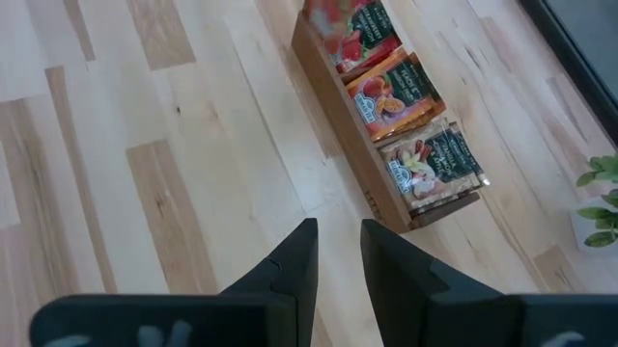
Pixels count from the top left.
(1) Would the hand remain short of the tray seen at [336, 125] following a 560 mm forward move along its axis? True or false?
Solution: False
(2) Gripper pointing at the tray seen at [336, 125] with under 9 mm of offset from its axis? True or false?
Solution: False
